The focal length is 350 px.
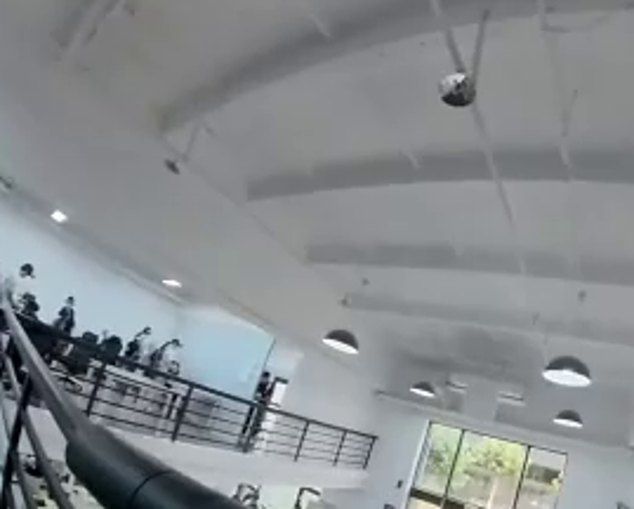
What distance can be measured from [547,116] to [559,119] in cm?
9.8

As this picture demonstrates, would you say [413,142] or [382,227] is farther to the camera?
[382,227]

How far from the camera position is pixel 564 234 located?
3.150 meters

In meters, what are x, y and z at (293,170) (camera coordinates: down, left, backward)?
(-1.000, 0.297, -4.587)

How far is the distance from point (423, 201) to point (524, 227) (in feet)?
3.756

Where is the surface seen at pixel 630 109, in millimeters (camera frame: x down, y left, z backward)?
(-1210, -2055, -1903)

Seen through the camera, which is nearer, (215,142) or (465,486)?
(215,142)

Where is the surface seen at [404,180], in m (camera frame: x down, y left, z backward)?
(-0.776, -0.847, -3.663)

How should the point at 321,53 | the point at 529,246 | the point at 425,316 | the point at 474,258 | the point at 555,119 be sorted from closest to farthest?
1. the point at 555,119
2. the point at 321,53
3. the point at 529,246
4. the point at 474,258
5. the point at 425,316

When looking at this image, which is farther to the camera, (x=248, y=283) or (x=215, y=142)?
(x=248, y=283)

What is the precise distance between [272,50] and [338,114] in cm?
81.3

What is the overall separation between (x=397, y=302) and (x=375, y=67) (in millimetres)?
3785

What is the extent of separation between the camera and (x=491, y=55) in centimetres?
225.2

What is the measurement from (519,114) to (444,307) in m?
3.373

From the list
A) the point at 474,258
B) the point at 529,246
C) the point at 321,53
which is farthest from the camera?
the point at 474,258

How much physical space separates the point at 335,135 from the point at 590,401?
5853mm

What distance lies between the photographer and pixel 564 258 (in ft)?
11.251

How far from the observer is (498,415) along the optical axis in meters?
5.509

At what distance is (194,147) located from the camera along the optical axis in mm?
4495

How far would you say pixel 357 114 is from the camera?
133.07 inches

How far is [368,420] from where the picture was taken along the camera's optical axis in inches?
271.91

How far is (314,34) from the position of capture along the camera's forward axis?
2.811m

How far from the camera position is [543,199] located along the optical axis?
297.2 cm
